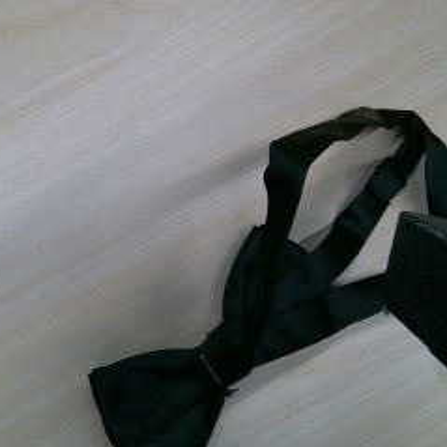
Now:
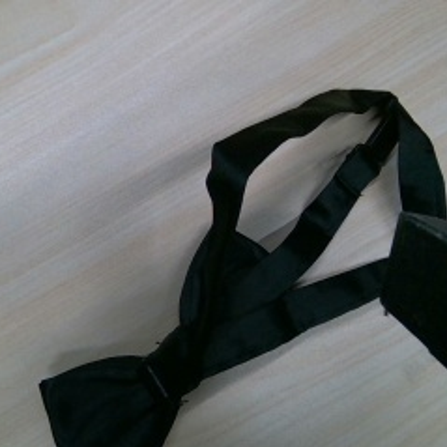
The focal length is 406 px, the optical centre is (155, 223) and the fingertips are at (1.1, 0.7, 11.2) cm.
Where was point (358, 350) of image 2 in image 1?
[393, 349]
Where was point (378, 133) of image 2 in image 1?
[405, 148]
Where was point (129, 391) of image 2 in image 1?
[177, 383]
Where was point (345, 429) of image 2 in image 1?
[384, 427]
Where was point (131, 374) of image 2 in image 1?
[181, 364]
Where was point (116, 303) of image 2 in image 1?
[162, 300]
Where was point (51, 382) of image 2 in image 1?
[102, 371]
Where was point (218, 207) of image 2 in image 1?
[274, 202]
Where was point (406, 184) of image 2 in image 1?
[433, 194]
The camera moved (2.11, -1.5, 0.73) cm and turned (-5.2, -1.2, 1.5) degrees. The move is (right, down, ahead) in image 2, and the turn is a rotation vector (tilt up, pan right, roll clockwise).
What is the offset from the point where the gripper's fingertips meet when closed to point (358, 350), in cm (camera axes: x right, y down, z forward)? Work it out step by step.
In image 1: (393, 349)
Lens distortion: small
With the camera's turn undone = (393, 349) rotated by (5.2, 1.2, -1.5) degrees = (402, 305)
Disparity in y = 305 − 350 = -45 px
Pixels from centre = 305 − 223 = 82 px
Depth = (focal length × move down − pixels from centre × move ahead) ÷ disparity = (406 × (-1.5) − 82 × 0.73) ÷ (-45) = (-609 − 59.86) ÷ (-45) = -668.86 ÷ (-45) = 14.9 cm
Right of the camera = (x − centre x) × depth ÷ focal length = (358 − 155) × 14.9 ÷ 406 = 7.5 cm
Down from the camera = (y − centre y) × depth ÷ focal length = (350 − 223) × 14.9 ÷ 406 = 4.7 cm
From the fingertips = (right, down, depth) − fingertips = (7.5, 4.7, 14.9) − (1.1, 0.7, 11.2) = (6.4, 4.0, 3.7) cm
If I closed now, would that point be between the fingertips? no
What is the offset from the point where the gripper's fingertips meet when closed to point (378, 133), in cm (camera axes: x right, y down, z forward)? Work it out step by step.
In image 1: (405, 148)
Lens distortion: small
With the camera's turn undone = (405, 148) rotated by (5.2, 1.2, -1.5) degrees = (420, 101)
Disparity in x = 420 − 378 = 42 px
Pixels from centre = 420 − 155 = 265 px
Depth = (focal length × move right − pixels from centre × move ahead) ÷ disparity = (406 × 2.11 − 265 × 0.73) ÷ 42 = (856.66 − 193.45) ÷ 42 = 663.21 ÷ 42 = 15.8 cm
Right of the camera = (x − centre x) × depth ÷ focal length = (378 − 155) × 15.8 ÷ 406 = 8.7 cm
Down from the camera = (y − centre y) × depth ÷ focal length = (133 − 223) × 15.8 ÷ 406 = -3.5 cm
From the fingertips = (right, down, depth) − fingertips = (8.7, -3.5, 15.8) − (1.1, 0.7, 11.2) = (7.6, -4.2, 4.6) cm
If I closed now, would that point be between the fingertips? no
